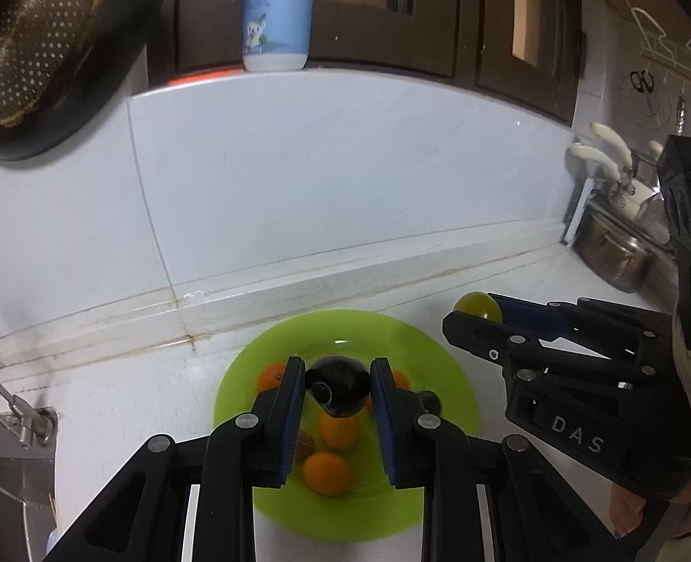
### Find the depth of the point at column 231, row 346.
~0.284 meters

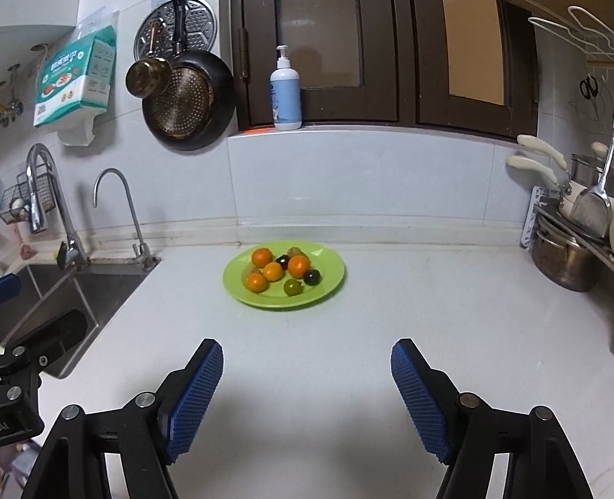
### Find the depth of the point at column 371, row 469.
~0.208 meters

